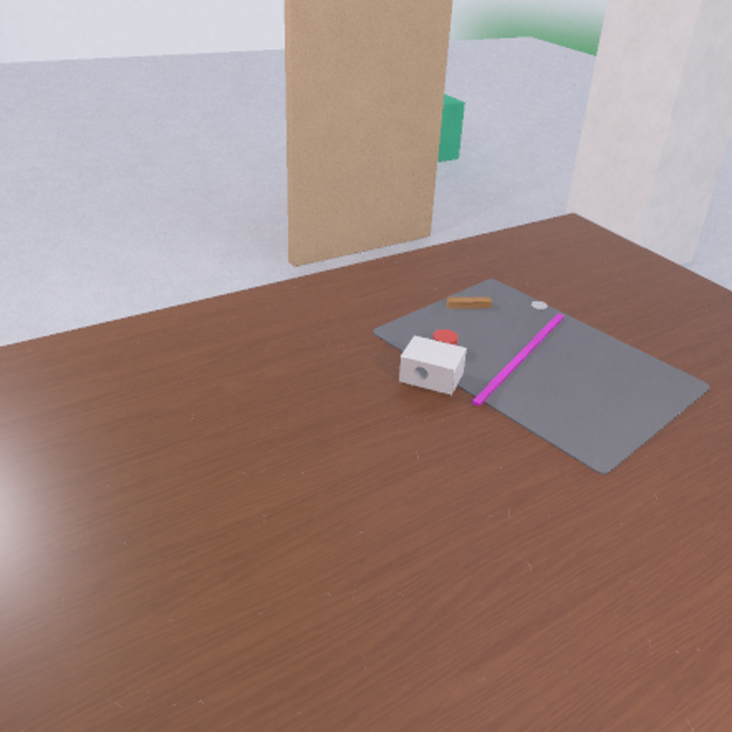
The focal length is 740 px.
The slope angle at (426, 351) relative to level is 0 degrees.
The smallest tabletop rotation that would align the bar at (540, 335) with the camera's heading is 34 degrees.
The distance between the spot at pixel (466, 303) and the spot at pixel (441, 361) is 20 cm.
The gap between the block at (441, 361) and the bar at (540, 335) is 3 cm.
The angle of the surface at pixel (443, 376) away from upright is 1 degree.
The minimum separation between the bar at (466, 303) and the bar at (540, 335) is 9 cm.
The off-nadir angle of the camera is 56 degrees.
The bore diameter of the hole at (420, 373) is 2 cm.
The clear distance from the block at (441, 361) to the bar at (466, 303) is 15 cm.
